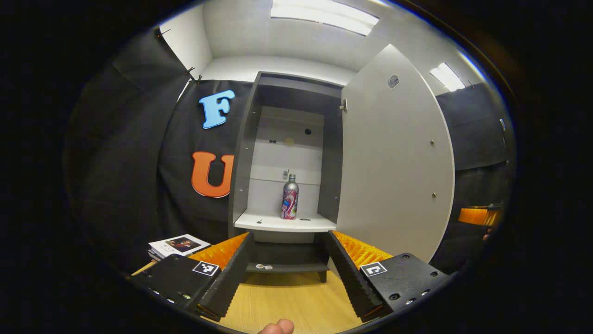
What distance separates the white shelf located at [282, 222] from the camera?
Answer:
It's 465 millimetres away.
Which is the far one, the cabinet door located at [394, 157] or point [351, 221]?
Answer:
Point [351, 221] is farther.
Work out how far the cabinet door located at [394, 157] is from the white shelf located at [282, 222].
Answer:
They're about 396 millimetres apart.
